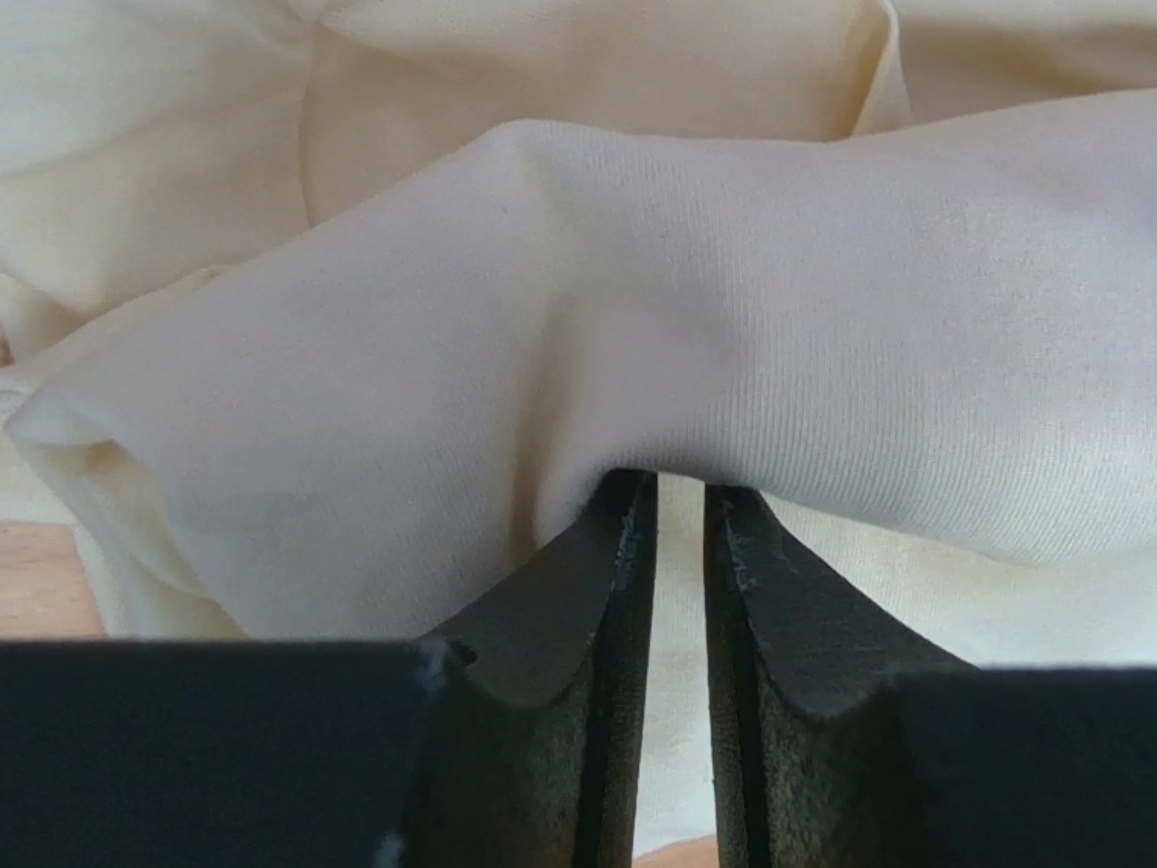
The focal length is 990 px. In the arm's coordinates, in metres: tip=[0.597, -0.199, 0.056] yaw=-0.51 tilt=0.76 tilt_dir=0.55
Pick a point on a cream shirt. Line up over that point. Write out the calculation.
Cream shirt: at (1067, 314)
Where the gripper would land: (605, 414)
Offset right in the image ≈ 0.035 m
Offset up in the image ≈ 0.029 m
Image right, in the arm's axes = (cos(yaw), sin(yaw)) = (cos(-0.51), sin(-0.51)) = (0.873, -0.488)
Image up, in the arm's axes = (-sin(yaw), cos(yaw)) = (0.488, 0.873)
Move = offset right × image right + offset up × image up = 0.035 × (0.873, -0.488) + 0.029 × (0.488, 0.873) = (0.045, 0.008) m
New position = tip + move = (0.597, -0.199) + (0.045, 0.008) = (0.642, -0.191) m
Distance to move = √(0.045² + 0.008²) = 0.046 m
Already lined up (within 0.02 m)? 0.046 ≥ 0.02, so no
